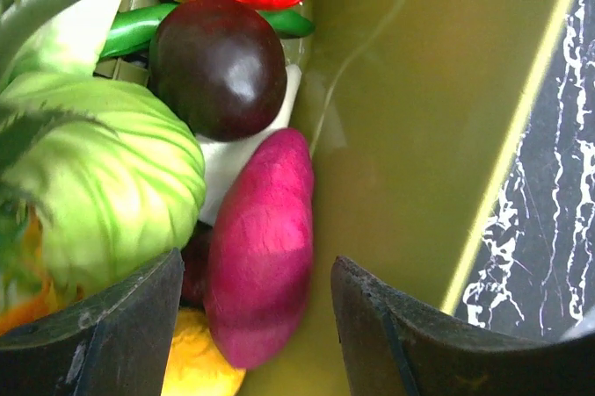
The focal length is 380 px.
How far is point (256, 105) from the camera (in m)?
0.17
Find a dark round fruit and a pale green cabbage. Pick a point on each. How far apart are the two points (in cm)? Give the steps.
Dark round fruit: pixel (218, 72), depth ≈ 15.5 cm
Pale green cabbage: pixel (117, 184), depth ≈ 12.9 cm
Offset in the image plane ≈ 5.8 cm
Depth offset = 15.5 - 12.9 = 2.6 cm
Distance = √(offset in the image plane² + depth offset²) = √(5.8² + 2.6²) = 6.4 cm
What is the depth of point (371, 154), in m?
0.16
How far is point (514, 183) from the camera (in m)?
0.33
